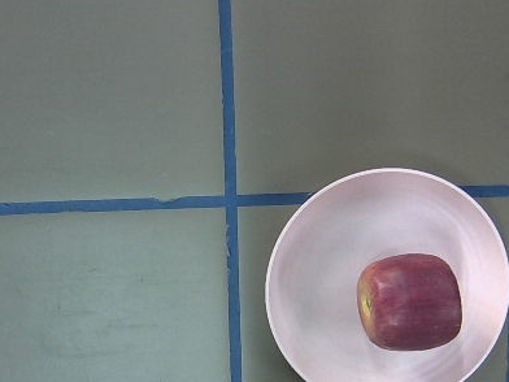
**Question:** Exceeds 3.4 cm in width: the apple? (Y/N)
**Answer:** Y

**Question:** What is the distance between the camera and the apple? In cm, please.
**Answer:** Roughly 43 cm

